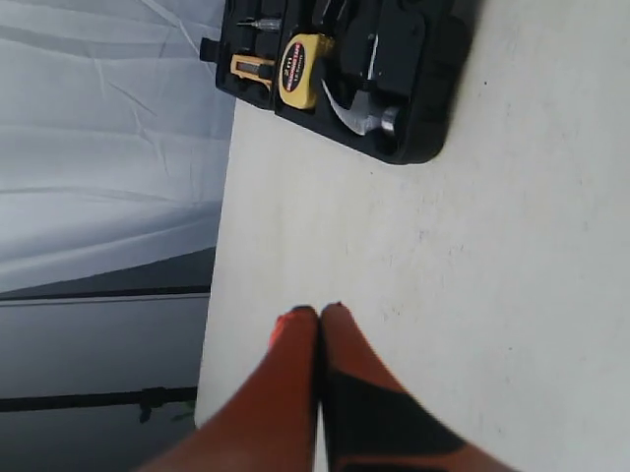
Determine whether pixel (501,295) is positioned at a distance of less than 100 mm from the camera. Nope.
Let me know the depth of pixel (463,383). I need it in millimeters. 262 mm from the camera.
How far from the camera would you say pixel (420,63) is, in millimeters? 257 mm.
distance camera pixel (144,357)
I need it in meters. Estimated at 1.097 m.
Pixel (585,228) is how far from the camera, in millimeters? Depth: 206 mm.
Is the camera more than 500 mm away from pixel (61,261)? Yep.
